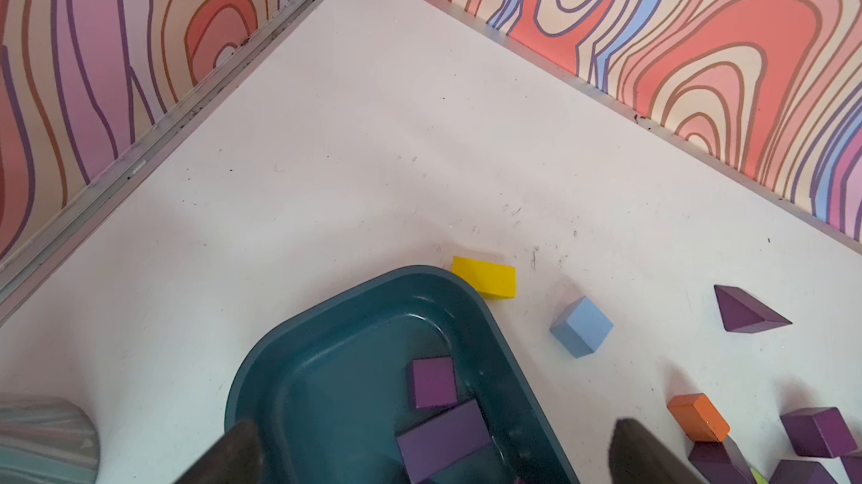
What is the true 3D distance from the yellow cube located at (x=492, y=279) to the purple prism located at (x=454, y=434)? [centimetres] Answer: 11.0
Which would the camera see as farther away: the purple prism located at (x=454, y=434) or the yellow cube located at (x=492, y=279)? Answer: yellow cube
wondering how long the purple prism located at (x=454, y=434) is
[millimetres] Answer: 60
